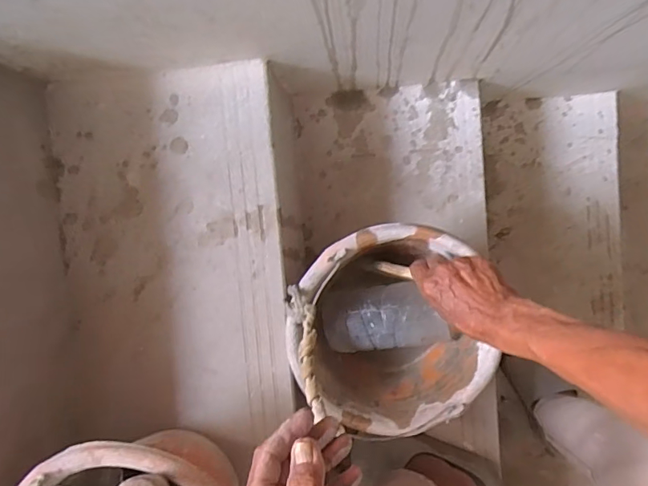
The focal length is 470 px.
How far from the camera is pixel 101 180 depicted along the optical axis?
0.564m

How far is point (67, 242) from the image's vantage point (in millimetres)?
575

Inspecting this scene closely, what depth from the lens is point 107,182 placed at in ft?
1.850

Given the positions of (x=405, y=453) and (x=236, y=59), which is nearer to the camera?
(x=236, y=59)

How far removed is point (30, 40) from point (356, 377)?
537 mm

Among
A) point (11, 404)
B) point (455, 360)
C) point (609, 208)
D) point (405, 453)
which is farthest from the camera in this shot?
point (609, 208)

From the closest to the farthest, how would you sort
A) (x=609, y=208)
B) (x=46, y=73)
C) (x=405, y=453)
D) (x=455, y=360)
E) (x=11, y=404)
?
(x=11, y=404) < (x=46, y=73) < (x=455, y=360) < (x=405, y=453) < (x=609, y=208)

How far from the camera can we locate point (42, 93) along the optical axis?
553 millimetres

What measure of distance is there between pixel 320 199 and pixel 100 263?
31.7 cm

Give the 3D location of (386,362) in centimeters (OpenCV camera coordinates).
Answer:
(8.9, 17.1, 66.4)

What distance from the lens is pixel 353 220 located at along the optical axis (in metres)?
0.723

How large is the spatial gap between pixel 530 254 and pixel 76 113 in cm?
76.3

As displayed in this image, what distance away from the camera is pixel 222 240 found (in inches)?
22.18

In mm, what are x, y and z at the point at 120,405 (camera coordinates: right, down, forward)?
(-252, 202, 578)

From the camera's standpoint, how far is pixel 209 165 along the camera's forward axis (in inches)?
21.97

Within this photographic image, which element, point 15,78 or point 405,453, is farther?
point 405,453

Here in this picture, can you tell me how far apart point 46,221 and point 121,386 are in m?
0.219

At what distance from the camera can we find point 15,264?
1.643ft

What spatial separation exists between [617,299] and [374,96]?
22.73 inches

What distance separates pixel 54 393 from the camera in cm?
53.6

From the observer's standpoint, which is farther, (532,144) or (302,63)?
(532,144)

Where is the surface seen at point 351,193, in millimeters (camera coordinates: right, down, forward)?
(43, -76, 721)

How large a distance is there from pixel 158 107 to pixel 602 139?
747 mm
